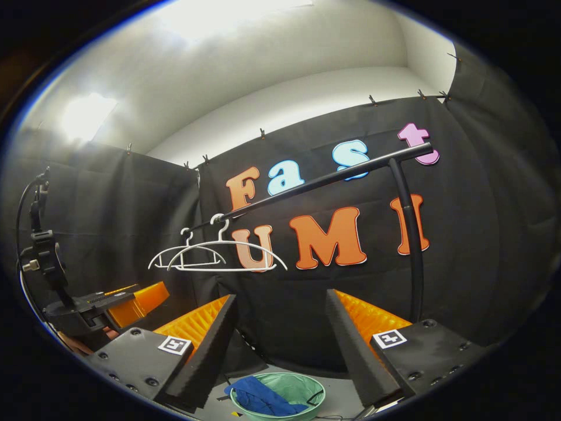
The estimated depth of pixel <341, 79> from the camera is 1365 mm.
From where the picture was taken, pixel <117, 196> is about 855 mm away.
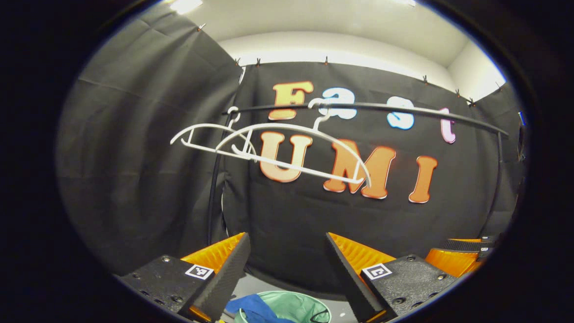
The estimated depth of the rail at <370, 105> from the camera is 300 mm.
From where the picture was taken, pixel <254, 183> is about 978 mm away.
